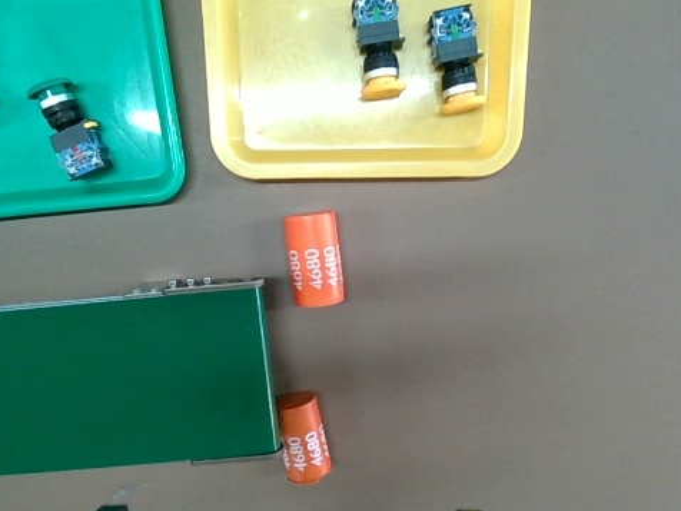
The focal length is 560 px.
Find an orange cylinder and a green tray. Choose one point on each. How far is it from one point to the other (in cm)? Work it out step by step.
Orange cylinder: pixel (312, 244), depth ≈ 47.5 cm
Green tray: pixel (20, 32), depth ≈ 46.8 cm
Offset across the image ≈ 30.8 cm
Depth offset = 47.5 − 46.8 = 0.7 cm
Straight-line distance = √(offset across the image² + depth offset²) = √(30.8² + 0.7²) = 30.8 cm
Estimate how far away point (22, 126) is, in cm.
48.6
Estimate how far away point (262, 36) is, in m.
0.471
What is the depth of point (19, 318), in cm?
45.6
